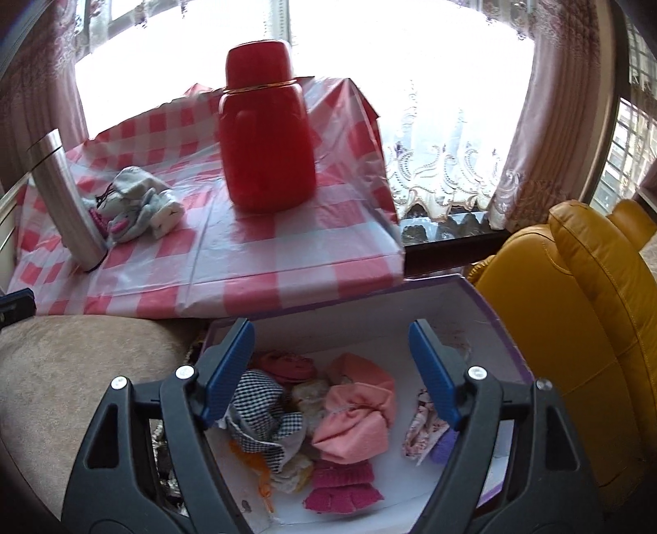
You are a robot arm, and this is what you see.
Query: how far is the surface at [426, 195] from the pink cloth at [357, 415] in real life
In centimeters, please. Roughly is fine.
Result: 97
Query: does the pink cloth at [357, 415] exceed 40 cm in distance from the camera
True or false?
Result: false
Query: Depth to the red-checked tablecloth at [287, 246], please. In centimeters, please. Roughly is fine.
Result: 28
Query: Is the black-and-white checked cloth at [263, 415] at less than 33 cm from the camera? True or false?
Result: true
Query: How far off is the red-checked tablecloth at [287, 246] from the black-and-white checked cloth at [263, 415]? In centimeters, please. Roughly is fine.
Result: 18
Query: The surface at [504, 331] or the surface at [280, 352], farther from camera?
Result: surface at [280, 352]
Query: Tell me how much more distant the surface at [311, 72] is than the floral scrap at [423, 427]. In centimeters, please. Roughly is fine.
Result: 38
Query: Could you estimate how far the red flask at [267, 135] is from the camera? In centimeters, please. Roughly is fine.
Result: 26
